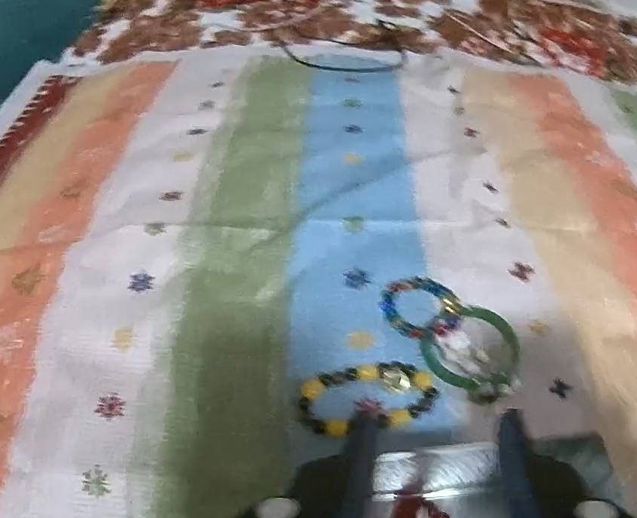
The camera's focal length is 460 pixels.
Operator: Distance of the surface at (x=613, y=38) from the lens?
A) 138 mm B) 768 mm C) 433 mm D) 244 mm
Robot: B
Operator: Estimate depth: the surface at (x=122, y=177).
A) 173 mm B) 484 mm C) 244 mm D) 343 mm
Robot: B
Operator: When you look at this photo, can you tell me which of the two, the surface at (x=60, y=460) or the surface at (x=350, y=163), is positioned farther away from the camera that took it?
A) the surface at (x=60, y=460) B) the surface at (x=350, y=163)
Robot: B
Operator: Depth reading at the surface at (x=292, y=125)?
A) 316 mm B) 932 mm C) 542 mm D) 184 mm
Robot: C
